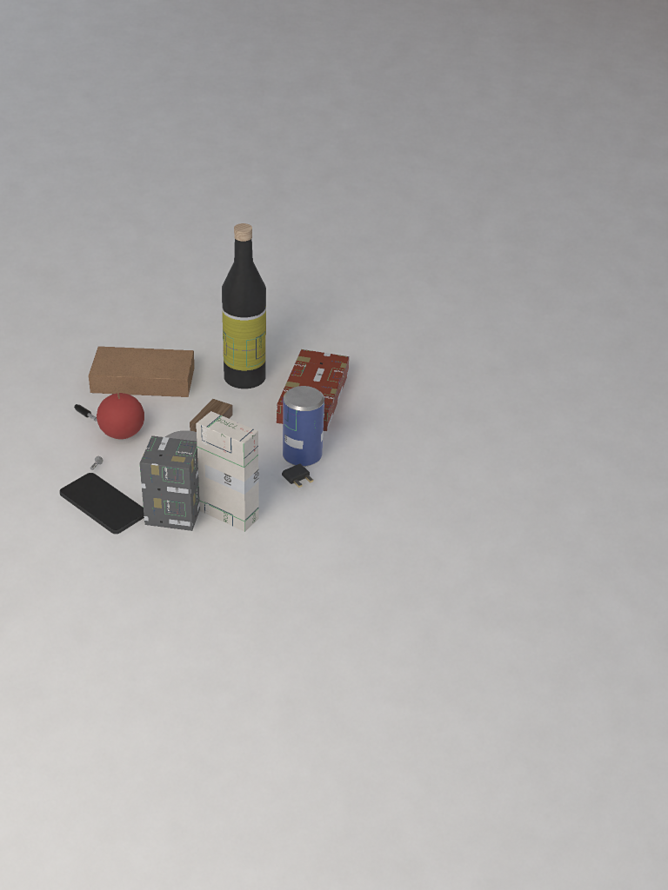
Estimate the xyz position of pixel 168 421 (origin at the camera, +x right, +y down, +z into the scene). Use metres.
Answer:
(-0.285, -0.041, 1.965)

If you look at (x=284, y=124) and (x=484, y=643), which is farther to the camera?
(x=284, y=124)

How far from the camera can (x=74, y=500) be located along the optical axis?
5.852 ft

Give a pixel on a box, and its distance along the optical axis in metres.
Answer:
(228, 470), 1.697 metres

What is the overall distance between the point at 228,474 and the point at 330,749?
1.488 feet

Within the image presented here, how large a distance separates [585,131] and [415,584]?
5.832 ft

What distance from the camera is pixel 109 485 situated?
181.5 cm

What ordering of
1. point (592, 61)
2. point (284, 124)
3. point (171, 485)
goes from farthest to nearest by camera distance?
1. point (592, 61)
2. point (284, 124)
3. point (171, 485)

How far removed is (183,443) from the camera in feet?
5.641

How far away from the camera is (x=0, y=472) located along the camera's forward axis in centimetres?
184.2

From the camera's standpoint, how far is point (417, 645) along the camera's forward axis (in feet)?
5.207

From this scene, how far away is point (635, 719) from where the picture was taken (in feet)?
4.925

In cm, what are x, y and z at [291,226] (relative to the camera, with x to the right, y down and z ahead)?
(-9.4, -48.6, 253.9)

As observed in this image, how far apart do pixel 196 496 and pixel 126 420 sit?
0.219 meters

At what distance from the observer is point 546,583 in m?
1.692

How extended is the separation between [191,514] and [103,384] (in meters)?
0.396

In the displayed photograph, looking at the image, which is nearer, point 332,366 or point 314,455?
point 314,455

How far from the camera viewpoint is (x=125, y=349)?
2063 mm
